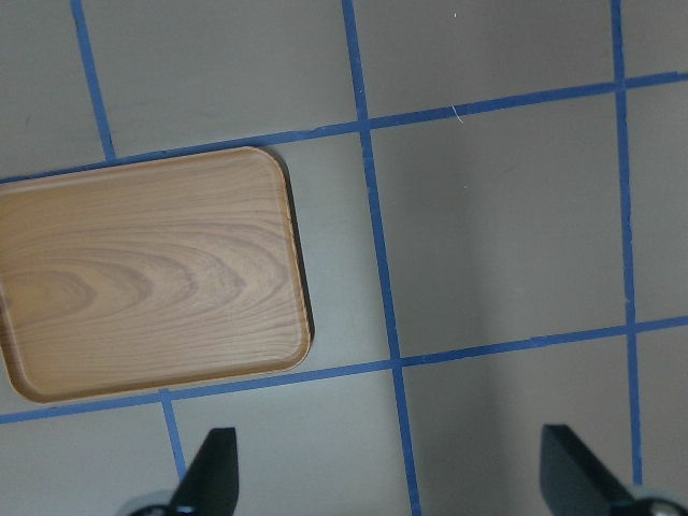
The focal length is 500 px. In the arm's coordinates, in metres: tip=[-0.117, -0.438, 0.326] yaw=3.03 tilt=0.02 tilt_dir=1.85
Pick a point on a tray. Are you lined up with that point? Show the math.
Tray: pixel (148, 274)
Where the gripper would land: (359, 272)
Gap right in the picture ≈ -0.208 m
Gap up in the picture ≈ 0.004 m
Picture right, in the arm's axes = (cos(yaw), sin(yaw)) = (cos(3.03), sin(3.03)) = (-0.994, 0.111)
Picture up, in the arm's axes = (-sin(yaw), cos(yaw)) = (-0.111, -0.994)
Move = gap right · picture right + gap up · picture up = -0.208 · (-0.994, 0.111) + 0.004 · (-0.111, -0.994) = (0.206, -0.027) m
New position = tip + move = (-0.117, -0.438) + (0.206, -0.027) = (0.089, -0.465) m
Distance to move = √(0.206² + (-0.027)²) = 0.208 m
Lined up (within 0.02 m)? 0.208 ≥ 0.02, so no
